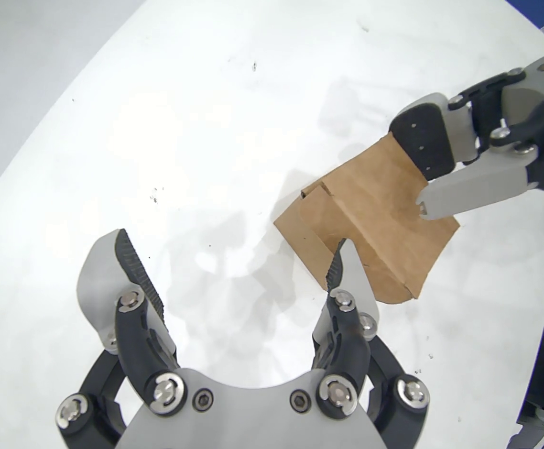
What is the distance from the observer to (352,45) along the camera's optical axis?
0.29 metres

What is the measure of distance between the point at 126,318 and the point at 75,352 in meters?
0.16

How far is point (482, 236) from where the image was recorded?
265mm

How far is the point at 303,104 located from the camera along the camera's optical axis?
0.26 meters

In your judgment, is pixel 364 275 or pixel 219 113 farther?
pixel 219 113

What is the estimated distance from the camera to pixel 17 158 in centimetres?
18.2

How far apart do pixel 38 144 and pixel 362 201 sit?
0.28 metres

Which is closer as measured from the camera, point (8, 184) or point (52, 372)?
point (52, 372)

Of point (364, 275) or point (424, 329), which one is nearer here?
point (364, 275)

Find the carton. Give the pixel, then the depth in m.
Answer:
(364, 227), 0.131 m

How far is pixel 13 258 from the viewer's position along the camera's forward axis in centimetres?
16.3

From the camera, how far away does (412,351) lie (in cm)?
21.8

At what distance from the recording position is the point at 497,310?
9.83 inches

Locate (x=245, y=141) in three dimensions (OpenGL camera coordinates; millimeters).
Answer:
(-26, 83, -232)

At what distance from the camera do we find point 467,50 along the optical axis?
13.06 inches

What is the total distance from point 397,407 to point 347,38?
361 mm

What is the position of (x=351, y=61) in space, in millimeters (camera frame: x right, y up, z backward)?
(92, 190, -281)

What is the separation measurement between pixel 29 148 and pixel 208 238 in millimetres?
189
